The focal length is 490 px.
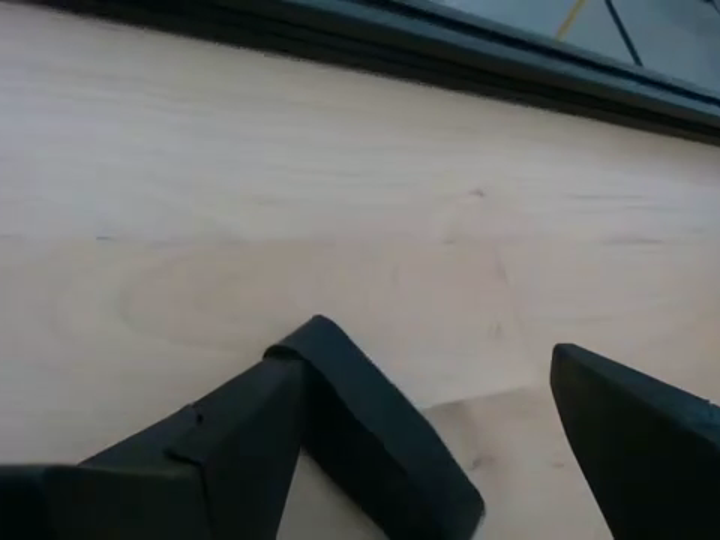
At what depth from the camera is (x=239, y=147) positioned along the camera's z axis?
131mm

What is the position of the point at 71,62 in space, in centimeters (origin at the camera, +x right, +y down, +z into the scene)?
(-7.0, -5.0, 12.1)

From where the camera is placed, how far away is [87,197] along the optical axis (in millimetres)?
110

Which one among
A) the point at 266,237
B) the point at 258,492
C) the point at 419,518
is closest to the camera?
the point at 258,492

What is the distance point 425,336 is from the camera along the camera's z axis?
0.431ft

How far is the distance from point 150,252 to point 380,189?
0.216ft

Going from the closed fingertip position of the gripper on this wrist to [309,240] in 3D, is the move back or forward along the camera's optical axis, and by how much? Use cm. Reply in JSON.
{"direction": "forward", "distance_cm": 2.0}

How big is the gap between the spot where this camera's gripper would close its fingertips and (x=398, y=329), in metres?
0.021

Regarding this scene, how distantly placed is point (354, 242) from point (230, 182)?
0.117ft

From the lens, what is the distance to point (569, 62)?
0.648ft

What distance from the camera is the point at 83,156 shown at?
11.3cm

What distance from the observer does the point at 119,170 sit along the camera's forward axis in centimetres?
11.5

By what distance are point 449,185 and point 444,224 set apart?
0.052ft

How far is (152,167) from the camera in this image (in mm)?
119

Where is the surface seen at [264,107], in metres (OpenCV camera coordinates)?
(-0.027, -0.046, 0.140)

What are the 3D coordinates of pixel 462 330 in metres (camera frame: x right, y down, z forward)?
(0.029, 0.017, 0.137)

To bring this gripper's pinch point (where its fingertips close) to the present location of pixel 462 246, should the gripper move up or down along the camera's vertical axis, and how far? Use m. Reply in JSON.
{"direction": "up", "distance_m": 0.027}

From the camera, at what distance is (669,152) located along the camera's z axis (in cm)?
23.0

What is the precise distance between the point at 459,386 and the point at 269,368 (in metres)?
0.059

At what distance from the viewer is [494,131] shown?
17.9 centimetres

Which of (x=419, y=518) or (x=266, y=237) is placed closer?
(x=419, y=518)

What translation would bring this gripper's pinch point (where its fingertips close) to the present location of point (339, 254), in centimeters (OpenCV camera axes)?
(-2.2, -2.4, 2.2)

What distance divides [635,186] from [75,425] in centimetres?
21.6

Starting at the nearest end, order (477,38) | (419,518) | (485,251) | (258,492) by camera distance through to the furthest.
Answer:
(258,492) < (419,518) < (485,251) < (477,38)

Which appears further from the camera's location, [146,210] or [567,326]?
[567,326]

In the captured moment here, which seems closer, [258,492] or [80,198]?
[258,492]
